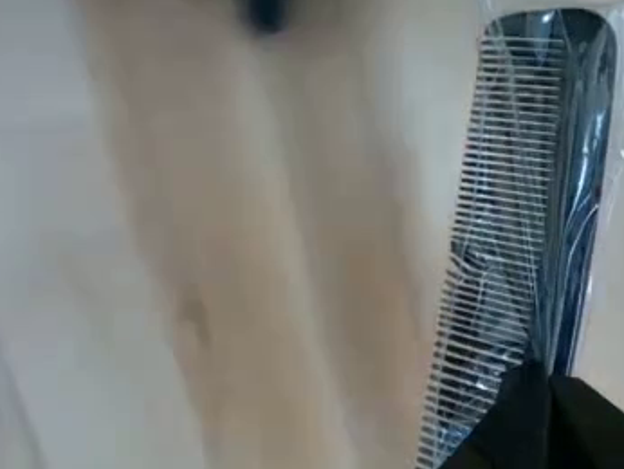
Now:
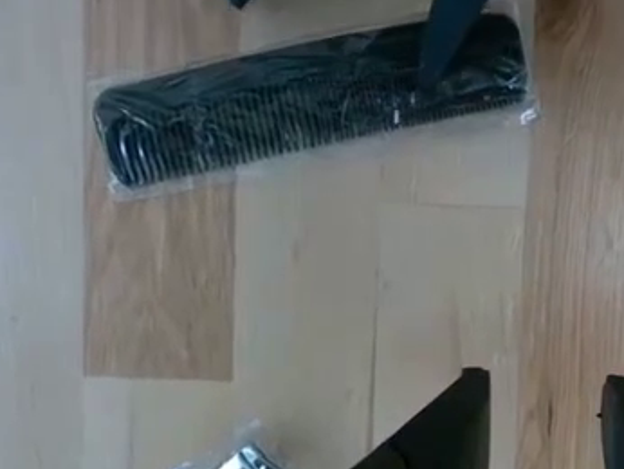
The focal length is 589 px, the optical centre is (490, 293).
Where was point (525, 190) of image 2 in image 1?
[96, 92]
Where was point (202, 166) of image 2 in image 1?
out of view
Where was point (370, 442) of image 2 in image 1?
[17, 386]
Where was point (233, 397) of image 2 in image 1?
out of view
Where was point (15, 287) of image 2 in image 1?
out of view
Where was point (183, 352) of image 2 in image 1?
out of view
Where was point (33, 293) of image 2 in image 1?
out of view
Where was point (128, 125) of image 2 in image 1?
out of view
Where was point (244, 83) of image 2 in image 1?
out of view
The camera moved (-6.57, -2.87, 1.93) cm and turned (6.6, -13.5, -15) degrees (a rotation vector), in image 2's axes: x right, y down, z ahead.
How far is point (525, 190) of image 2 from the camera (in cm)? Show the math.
Match in image 1: (96, 92)
Lens distortion: small
Corrected for the turn = (96, 92) rotated by (-6.6, 13.5, 15) degrees = (327, 117)
Parallax in x = 327 - 525 = -198 px
Pixels from centre = 327 - 490 = -163 px
Depth = (focal length * move right - pixels from centre * move ahead) / parallax = (589 * (-6.57) - (-163) * 1.93) / (-198) = (-3869.73 - (-314.59)) / (-198) = -3555.14 / (-198) = 18.0 cm
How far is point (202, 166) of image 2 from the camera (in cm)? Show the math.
Match in image 1: out of view, so can't triangulate
Estimated depth: about 17.5 cm
